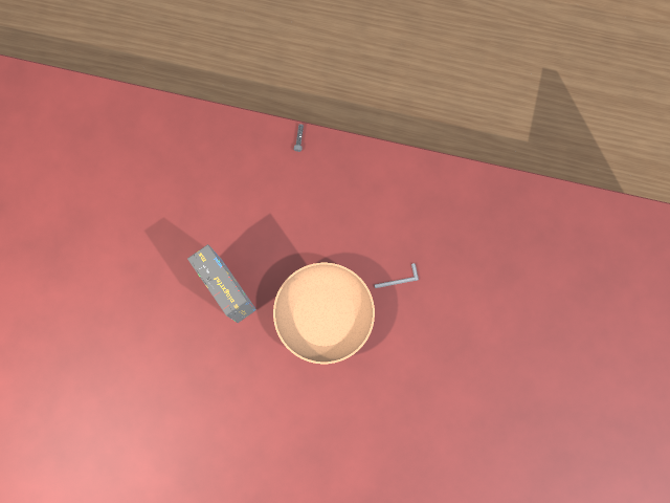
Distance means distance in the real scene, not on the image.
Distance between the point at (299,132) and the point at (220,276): 0.214 m
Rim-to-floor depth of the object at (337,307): 0.026 m
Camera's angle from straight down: 10 degrees
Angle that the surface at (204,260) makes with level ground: 0 degrees
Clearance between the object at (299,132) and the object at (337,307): 0.140 m
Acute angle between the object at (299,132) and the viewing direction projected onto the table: 9 degrees
